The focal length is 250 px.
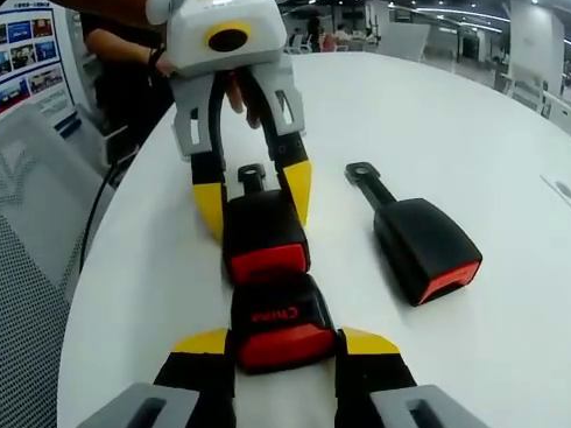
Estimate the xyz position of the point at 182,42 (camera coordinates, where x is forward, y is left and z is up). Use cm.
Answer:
(10.4, 5.6, 9.6)

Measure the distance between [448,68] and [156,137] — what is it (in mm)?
4671

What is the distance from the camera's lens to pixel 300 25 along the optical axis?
147.87 inches

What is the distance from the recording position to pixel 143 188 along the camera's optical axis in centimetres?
27.6

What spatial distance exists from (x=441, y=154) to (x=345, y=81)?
15.97 inches

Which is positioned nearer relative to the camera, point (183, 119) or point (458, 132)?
point (183, 119)

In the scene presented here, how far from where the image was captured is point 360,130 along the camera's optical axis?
1.063ft

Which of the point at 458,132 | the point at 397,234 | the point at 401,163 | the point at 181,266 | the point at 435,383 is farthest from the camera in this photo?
the point at 458,132

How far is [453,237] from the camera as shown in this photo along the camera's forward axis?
0.422 ft

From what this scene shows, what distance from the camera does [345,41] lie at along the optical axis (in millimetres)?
3304

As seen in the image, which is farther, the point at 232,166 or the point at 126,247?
the point at 232,166

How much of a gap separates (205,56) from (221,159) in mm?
77

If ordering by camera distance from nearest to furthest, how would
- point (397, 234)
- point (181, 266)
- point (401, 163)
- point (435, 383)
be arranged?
point (435, 383), point (397, 234), point (181, 266), point (401, 163)

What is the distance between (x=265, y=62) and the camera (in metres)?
0.151

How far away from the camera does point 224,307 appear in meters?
0.145

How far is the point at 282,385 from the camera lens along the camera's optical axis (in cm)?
10.5

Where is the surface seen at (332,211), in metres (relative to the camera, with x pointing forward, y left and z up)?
(0.206, -0.040, 0.002)

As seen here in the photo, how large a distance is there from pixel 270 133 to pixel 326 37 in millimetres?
4406

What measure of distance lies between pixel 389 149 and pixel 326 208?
0.136 metres

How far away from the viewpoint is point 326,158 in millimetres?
275

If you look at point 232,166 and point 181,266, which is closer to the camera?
point 181,266

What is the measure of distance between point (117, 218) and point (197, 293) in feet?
0.530

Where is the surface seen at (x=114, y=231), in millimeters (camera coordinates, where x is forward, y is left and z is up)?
(216, 180, -16)
